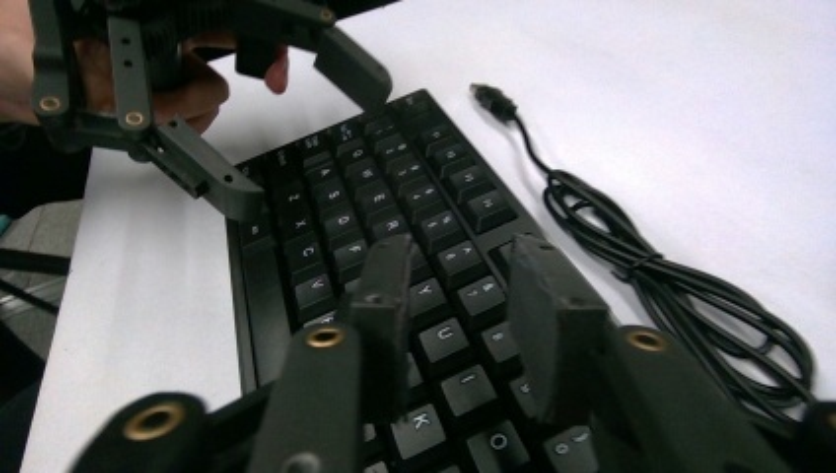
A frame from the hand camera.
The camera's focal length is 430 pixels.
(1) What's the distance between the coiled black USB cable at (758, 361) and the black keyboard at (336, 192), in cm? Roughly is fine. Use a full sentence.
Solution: The estimated distance from the black keyboard at (336, 192) to the coiled black USB cable at (758, 361) is 18 centimeters.
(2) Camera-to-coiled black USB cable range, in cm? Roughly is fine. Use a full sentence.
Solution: The distance from the camera to the coiled black USB cable is 14 centimeters.
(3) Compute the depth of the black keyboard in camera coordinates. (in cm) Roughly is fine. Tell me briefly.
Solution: The black keyboard is at a depth of 21 centimeters.
